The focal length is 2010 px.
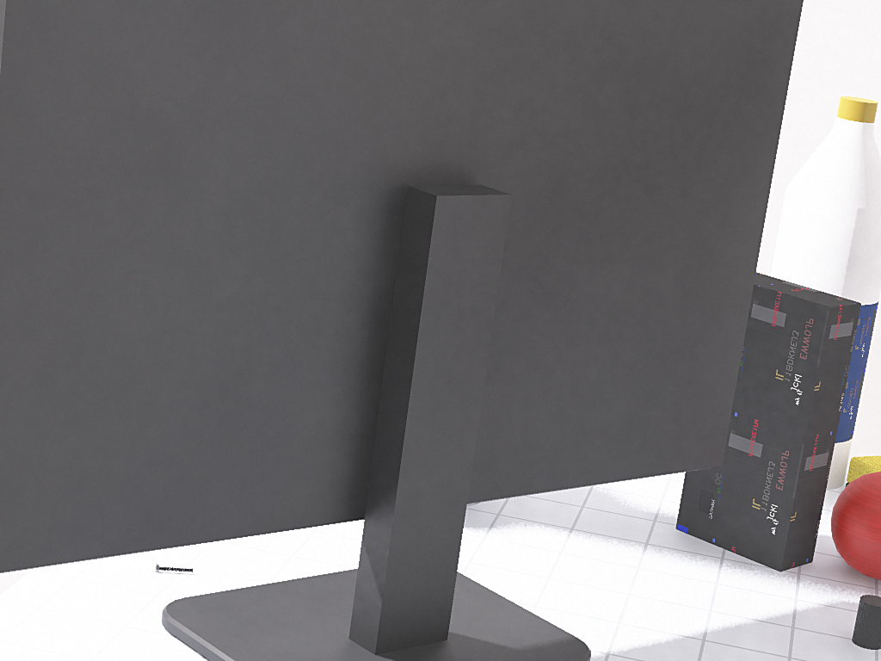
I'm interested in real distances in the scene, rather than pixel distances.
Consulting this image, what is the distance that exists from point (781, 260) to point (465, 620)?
0.513 m

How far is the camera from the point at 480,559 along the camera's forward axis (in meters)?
1.364

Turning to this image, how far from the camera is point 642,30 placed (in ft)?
3.937

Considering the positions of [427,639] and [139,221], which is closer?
[139,221]

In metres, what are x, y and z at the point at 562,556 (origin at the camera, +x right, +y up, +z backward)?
(0.084, -0.156, -1.393)

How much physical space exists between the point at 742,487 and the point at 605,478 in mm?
186

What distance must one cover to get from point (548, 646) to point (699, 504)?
293 mm

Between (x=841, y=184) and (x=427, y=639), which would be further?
(x=841, y=184)

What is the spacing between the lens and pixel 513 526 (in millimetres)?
1440

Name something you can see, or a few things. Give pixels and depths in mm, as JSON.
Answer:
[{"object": "box", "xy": [777, 429], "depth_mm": 1412}]

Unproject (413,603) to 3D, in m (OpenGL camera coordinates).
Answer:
(-0.016, -0.158, -1.168)

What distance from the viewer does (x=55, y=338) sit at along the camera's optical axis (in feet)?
3.263

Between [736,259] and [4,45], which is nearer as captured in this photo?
[4,45]

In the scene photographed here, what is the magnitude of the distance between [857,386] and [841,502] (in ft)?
0.701

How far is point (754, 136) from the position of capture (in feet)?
4.237

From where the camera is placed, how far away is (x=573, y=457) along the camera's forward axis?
1.263m

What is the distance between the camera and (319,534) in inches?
53.92

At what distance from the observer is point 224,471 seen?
1086mm
